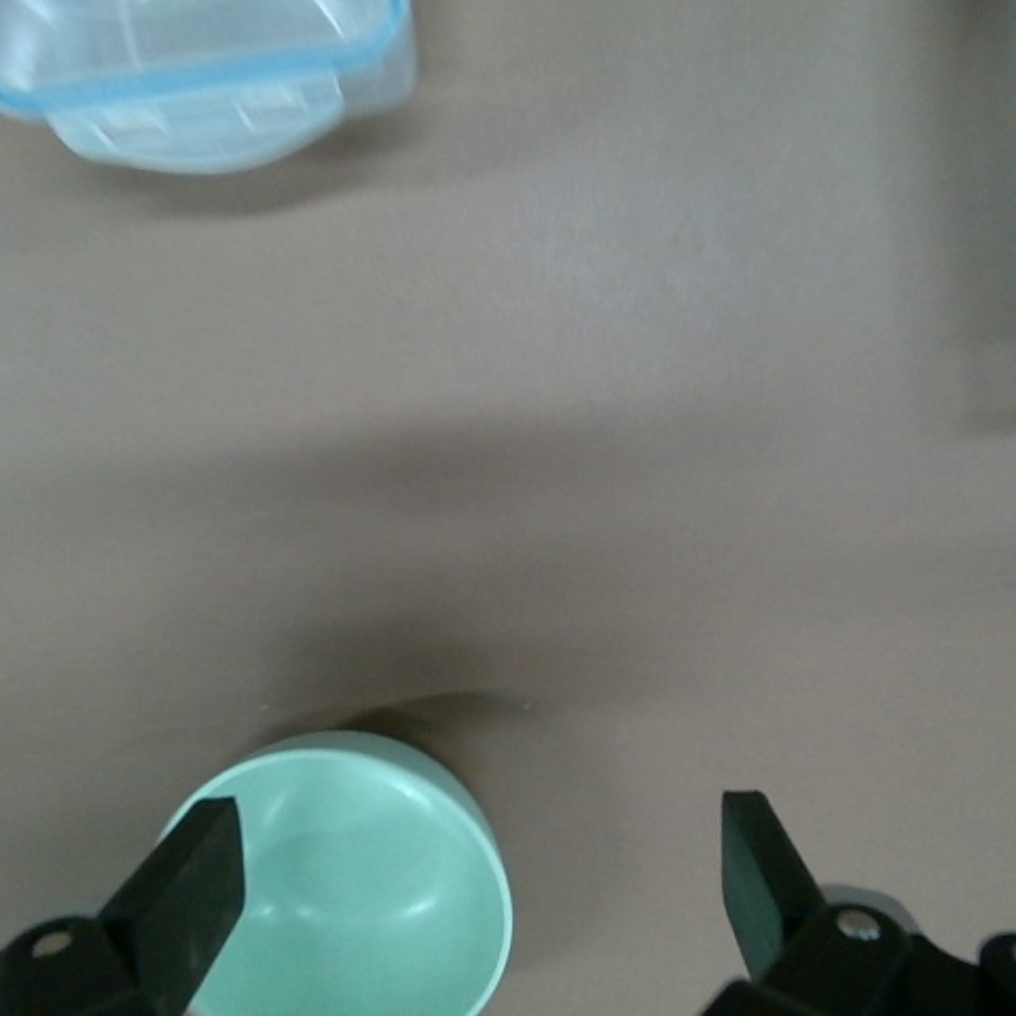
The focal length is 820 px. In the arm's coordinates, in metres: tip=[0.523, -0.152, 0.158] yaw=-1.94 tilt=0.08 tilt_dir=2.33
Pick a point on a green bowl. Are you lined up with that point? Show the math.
Green bowl: at (352, 890)
Going straight down, the gripper lands at: (518, 585)
Gap right in the image ≈ -0.071 m
Gap up in the image ≈ -0.128 m
Image right, in the arm's axes = (cos(yaw), sin(yaw)) = (cos(-1.94), sin(-1.94)) = (-0.361, -0.933)
Image up, in the arm's axes = (-sin(yaw), cos(yaw)) = (0.933, -0.361)
Move = gap right · image right + gap up · image up = -0.071 · (-0.361, -0.933) + (-0.128) · (0.933, -0.361) = (-0.094, 0.112) m
New position = tip + move = (0.523, -0.152) + (-0.094, 0.112) = (0.429, -0.040) m
Length of the move = √((-0.094)² + 0.112²) = 0.146 m
Lined up (within 0.02 m)? 0.146 ≥ 0.02, so no
